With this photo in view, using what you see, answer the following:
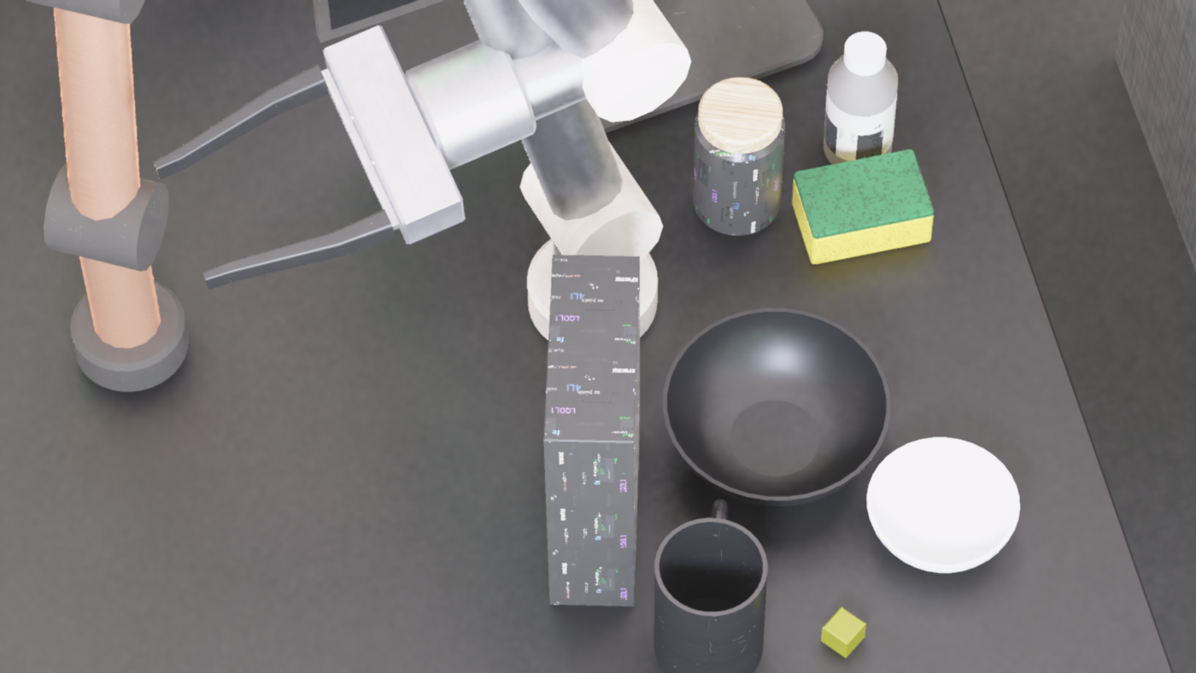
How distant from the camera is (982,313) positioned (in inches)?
112.80

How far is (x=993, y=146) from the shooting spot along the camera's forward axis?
3.701 meters

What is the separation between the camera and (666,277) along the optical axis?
9.463ft

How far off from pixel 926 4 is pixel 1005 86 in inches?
28.75

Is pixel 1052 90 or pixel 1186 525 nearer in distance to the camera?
pixel 1186 525

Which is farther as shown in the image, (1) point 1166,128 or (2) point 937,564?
(1) point 1166,128

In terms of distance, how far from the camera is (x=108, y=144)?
2633 millimetres

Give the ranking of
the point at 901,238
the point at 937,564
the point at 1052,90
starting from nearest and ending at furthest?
the point at 937,564 → the point at 901,238 → the point at 1052,90

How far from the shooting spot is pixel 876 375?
2.780 metres

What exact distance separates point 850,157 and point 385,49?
19.47 inches

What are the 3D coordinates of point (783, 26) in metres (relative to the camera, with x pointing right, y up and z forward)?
(0.142, 0.236, 2.998)

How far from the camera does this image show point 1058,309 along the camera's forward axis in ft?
11.807

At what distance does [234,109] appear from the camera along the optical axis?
297.2cm

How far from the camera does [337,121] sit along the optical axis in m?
2.965

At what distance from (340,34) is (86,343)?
0.956 feet

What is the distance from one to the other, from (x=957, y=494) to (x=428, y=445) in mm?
378

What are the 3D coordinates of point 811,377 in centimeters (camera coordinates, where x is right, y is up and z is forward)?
(15.3, -3.0, 282.1)

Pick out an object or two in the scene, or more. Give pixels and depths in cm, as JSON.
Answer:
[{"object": "box", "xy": [593, 429], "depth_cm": 255.7}, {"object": "bowl", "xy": [776, 406], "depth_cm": 281.7}]
